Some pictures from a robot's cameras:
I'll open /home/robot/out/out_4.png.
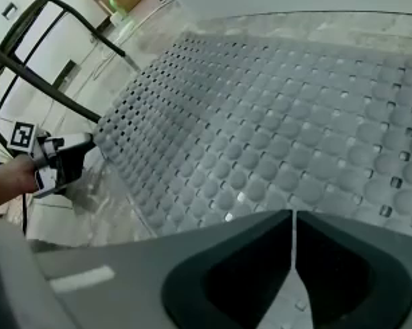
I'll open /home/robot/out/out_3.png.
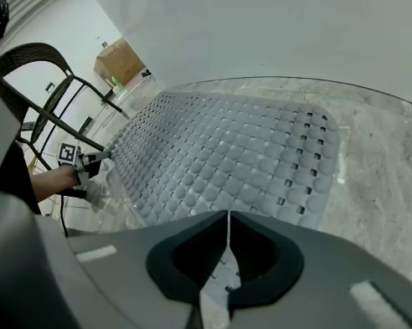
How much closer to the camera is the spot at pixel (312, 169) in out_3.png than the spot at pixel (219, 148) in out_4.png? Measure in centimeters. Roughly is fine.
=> 15 centimeters
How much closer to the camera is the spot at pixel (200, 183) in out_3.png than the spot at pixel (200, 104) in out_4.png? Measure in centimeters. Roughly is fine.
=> 12 centimeters
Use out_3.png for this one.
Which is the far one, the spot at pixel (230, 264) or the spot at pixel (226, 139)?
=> the spot at pixel (226, 139)
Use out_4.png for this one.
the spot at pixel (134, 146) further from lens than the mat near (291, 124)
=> yes
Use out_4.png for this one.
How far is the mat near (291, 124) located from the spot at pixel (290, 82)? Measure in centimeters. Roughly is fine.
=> around 7 centimeters
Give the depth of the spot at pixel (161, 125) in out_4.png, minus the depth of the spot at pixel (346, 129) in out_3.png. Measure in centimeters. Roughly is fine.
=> 28 centimeters
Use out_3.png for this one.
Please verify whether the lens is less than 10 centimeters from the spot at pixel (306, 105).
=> no
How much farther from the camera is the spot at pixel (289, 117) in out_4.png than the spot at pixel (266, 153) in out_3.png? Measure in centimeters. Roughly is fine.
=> 4 centimeters
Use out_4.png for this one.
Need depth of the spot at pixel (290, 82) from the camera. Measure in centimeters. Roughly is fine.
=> around 24 centimeters
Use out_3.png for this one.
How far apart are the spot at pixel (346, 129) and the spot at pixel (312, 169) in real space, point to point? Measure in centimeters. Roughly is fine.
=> around 11 centimeters
